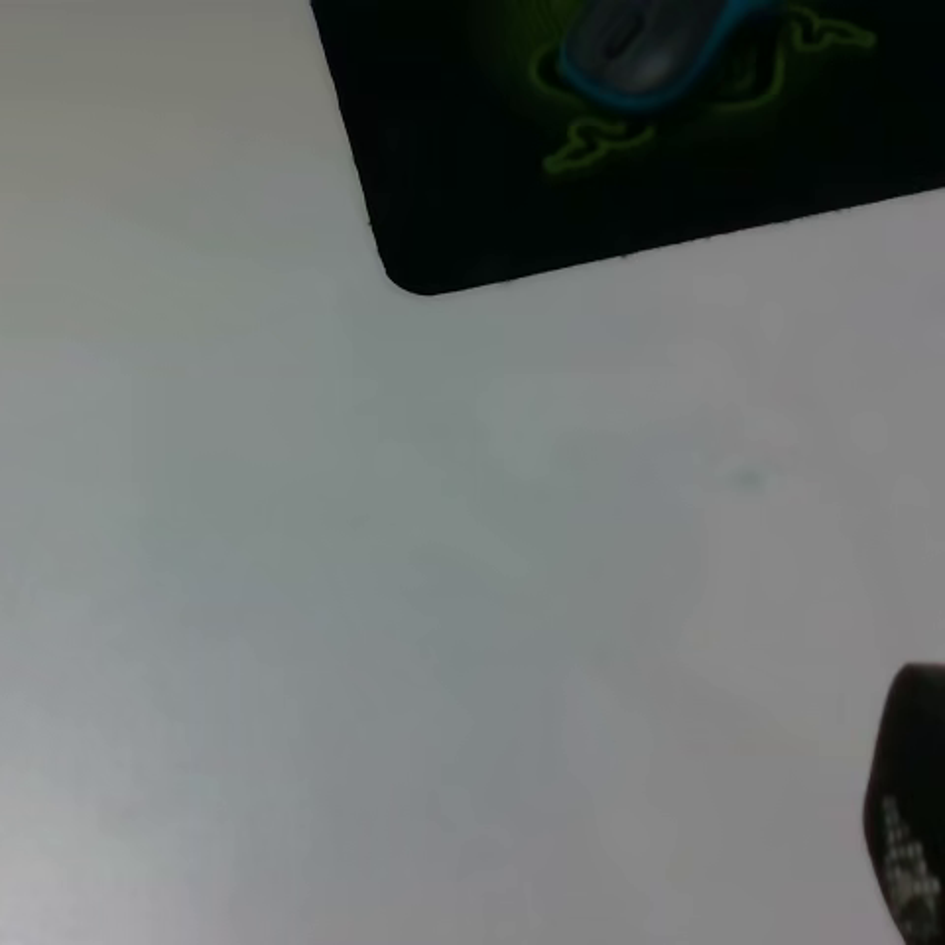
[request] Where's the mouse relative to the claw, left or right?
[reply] The mouse is positioned to the gripper's right.
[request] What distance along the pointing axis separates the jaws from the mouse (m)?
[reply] The forward offset of the mouse from the gripper's fingertips along the approach axis is 0.403 m.
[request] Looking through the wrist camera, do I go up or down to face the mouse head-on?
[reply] Aiming the end effector at the mouse requires, in the camera image, a move up.
